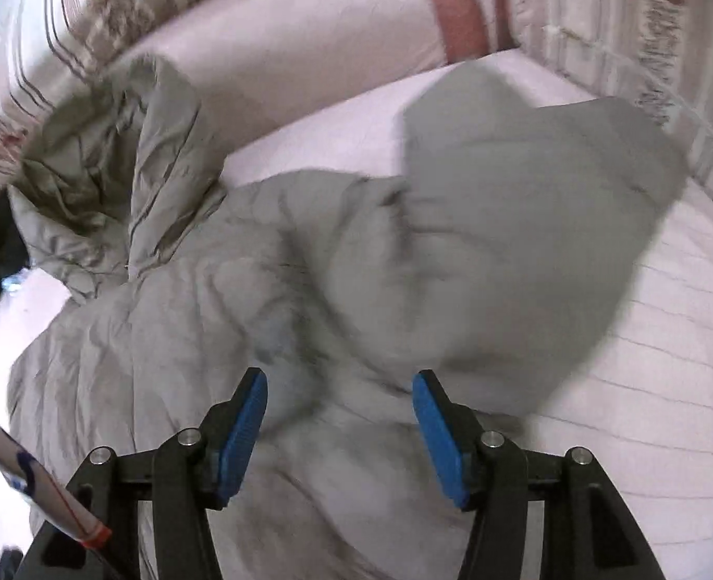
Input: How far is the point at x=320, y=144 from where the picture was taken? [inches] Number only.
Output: 13.1
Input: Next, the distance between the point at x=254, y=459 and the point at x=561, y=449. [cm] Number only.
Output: 18.6
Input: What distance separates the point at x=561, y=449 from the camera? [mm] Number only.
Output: 147
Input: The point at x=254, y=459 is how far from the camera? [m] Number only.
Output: 0.165
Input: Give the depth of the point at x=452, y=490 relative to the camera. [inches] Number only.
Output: 2.7
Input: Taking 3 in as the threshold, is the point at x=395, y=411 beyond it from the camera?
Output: Yes.
